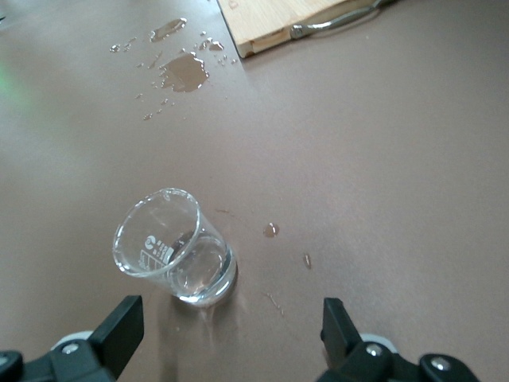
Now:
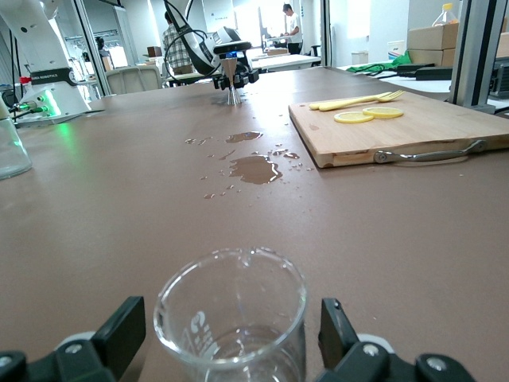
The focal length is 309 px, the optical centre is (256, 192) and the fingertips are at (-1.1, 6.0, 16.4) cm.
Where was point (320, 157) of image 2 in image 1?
[239, 48]
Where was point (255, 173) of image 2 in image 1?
[185, 79]
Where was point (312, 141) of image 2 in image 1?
[231, 26]
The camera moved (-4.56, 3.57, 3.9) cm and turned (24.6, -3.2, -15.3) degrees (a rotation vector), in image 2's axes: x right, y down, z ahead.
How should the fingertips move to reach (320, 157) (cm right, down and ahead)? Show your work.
Same point in image 1: (239, 48)
Lens distortion: small
Corrected for the turn = (239, 48) rotated by (-24.6, 3.2, 15.3) degrees = (275, 191)
Parallax in x = 275 - 320 = -45 px
Pixels from centre = 275 - 256 = 19 px
Depth = (focal length × move right - pixels from centre × move ahead) / parallax = (309 × (-4.56) - 19 × 3.9) / (-45) = (-1409.04 - 74.1) / (-45) = -1483.14 / (-45) = 33.0 cm
Right of the camera = (x - centre x) × depth / focal length = (320 - 256) × 33.0 / 309 = 6.8 cm
Down from the camera = (y - centre y) × depth / focal length = (157 - 192) × 33.0 / 309 = -3.7 cm
Offset = (right, down, depth) - fingertips = (6.8, -3.7, 33.0) - (-1.1, 6.0, 16.4) = (7.9, -9.7, 16.6) cm
Is that point where the fingertips would close? no
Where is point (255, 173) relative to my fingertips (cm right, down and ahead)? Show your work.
Same point in image 1: (185, 79)
Lens distortion: small
Corrected for the turn = (185, 79) rotated by (-24.6, 3.2, 15.3) degrees = (220, 204)
Parallax in x = 220 - 255 = -35 px
Pixels from centre = 220 - 256 = -36 px
Depth = (focal length × move right - pixels from centre × move ahead) / parallax = (309 × (-4.56) - (-36) × 3.9) / (-35) = (-1409.04 - (-140.4)) / (-35) = -1268.64 / (-35) = 36.2 cm
Right of the camera = (x - centre x) × depth / focal length = (255 - 256) × 36.2 / 309 = -0.1 cm
Down from the camera = (y - centre y) × depth / focal length = (173 - 192) × 36.2 / 309 = -2.2 cm
Offset = (right, down, depth) - fingertips = (-0.1, -2.2, 36.2) - (-1.1, 6.0, 16.4) = (1.0, -8.2, 19.8) cm
Is that point where the fingertips would close? no
